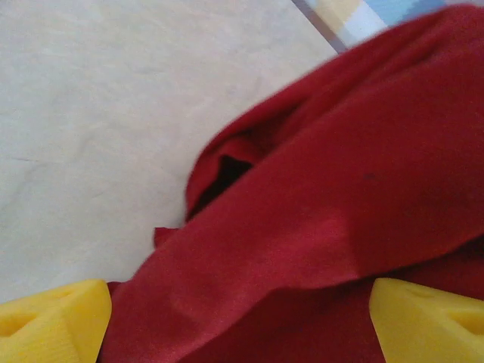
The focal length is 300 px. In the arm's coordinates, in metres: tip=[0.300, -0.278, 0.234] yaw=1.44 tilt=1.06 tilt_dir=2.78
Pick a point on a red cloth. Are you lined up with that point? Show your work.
Red cloth: pixel (361, 188)
Spot straight below the gripper: (147, 340)
Error right in the picture ~ 0.029 m
Error up in the picture ~ 0.028 m
Picture right, in the arm's axes = (cos(yaw), sin(yaw)) = (cos(1.44), sin(1.44)) = (0.130, 0.991)
Picture up, in the arm's axes = (-sin(yaw), cos(yaw)) = (-0.991, 0.130)
Move = error right * picture right + error up * picture up = 0.029 * (0.130, 0.991) + 0.028 * (-0.991, 0.130) = (-0.024, 0.032) m
Target = tip + move = (0.300, -0.278) + (-0.024, 0.032) = (0.276, -0.246) m
Distance to move = sqrt((-0.024)**2 + 0.032**2) = 0.040 m
Lined up (within 0.02 m)? 0.040 >= 0.02, so no
